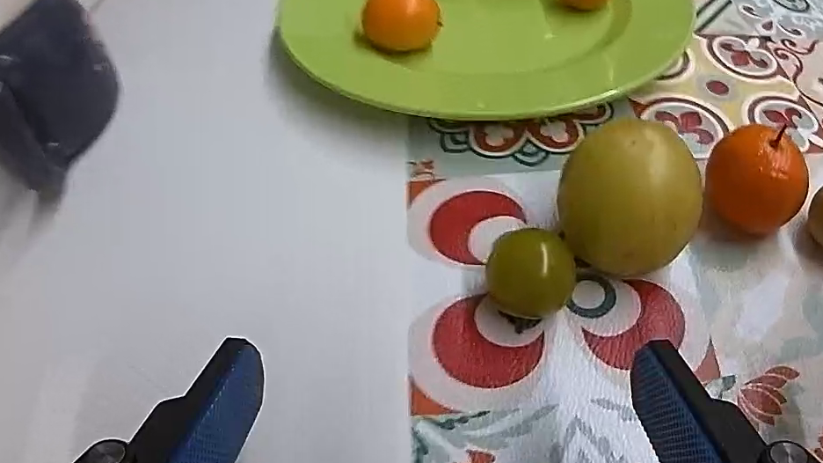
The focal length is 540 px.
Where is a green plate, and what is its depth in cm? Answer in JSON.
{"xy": [542, 79], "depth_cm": 22.5}
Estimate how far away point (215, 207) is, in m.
0.211
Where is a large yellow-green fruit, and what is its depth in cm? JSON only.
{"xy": [629, 198], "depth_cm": 15.2}
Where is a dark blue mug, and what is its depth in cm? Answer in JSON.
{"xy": [32, 70], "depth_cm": 19.4}
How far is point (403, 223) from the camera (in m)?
0.200
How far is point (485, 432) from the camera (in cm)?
15.0
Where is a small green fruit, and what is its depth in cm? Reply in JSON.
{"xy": [530, 273], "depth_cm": 15.7}
